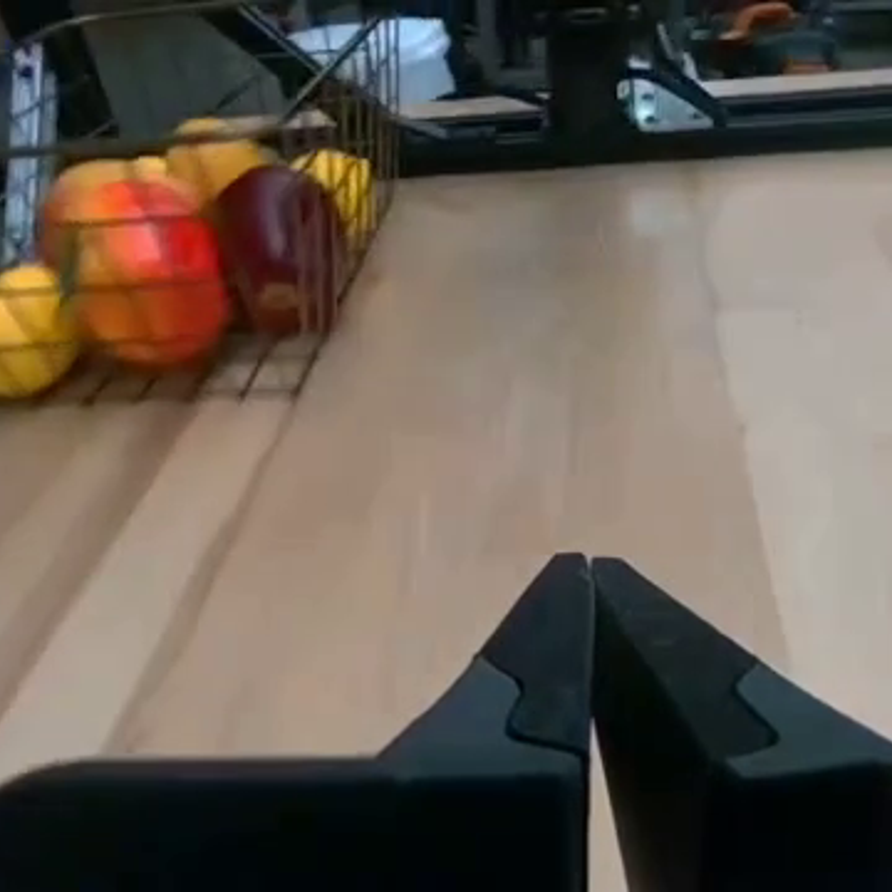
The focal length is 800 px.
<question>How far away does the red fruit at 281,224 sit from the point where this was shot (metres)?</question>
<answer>0.387 m</answer>
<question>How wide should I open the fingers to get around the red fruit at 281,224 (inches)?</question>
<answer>2.4 in</answer>
